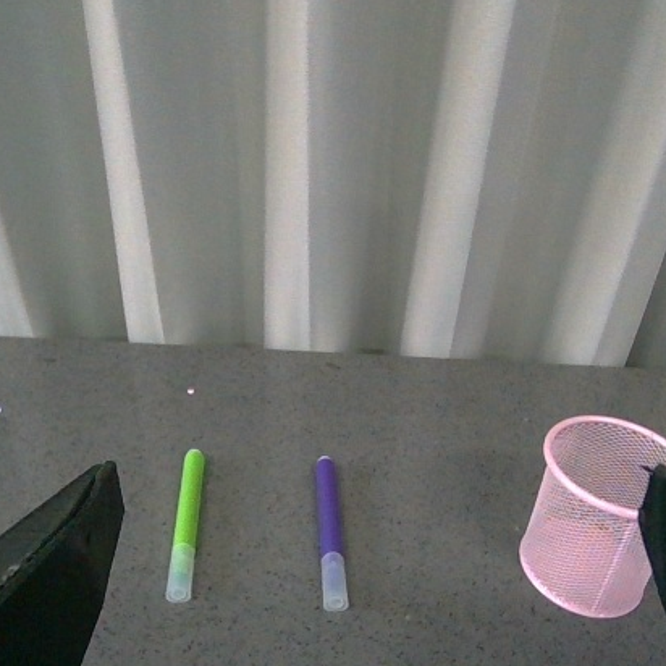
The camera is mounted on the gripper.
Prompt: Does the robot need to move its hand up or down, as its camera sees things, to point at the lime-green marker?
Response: Down

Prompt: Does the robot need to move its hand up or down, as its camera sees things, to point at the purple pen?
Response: Down

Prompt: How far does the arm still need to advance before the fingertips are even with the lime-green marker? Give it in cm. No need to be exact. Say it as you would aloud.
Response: Twenty-five centimetres

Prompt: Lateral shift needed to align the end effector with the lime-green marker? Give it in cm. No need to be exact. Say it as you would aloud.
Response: Left by ten centimetres

